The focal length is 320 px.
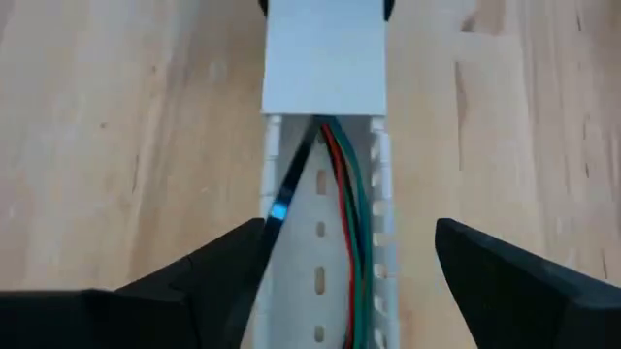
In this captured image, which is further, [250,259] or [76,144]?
[76,144]

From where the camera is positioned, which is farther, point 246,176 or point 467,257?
point 246,176

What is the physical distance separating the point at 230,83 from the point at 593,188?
23.2cm

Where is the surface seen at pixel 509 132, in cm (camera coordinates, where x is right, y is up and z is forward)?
(12.4, 2.9, 19.6)

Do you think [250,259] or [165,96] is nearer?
[250,259]

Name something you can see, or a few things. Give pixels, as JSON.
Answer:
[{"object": "cables", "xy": [352, 209]}]

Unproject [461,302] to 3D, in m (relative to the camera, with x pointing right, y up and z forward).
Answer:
(0.038, -0.032, 0.080)

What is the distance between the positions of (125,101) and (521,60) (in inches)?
9.80

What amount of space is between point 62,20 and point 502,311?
24.8cm

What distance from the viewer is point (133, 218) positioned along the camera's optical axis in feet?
0.534

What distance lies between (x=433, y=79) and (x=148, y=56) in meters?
0.172

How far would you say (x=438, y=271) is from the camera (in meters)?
0.090

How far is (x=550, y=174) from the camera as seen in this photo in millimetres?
193

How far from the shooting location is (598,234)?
0.189 meters

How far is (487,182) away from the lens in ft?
0.617

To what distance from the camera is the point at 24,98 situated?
170 millimetres

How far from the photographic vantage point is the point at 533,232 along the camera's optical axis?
0.606ft

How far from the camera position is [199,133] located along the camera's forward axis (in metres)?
0.176
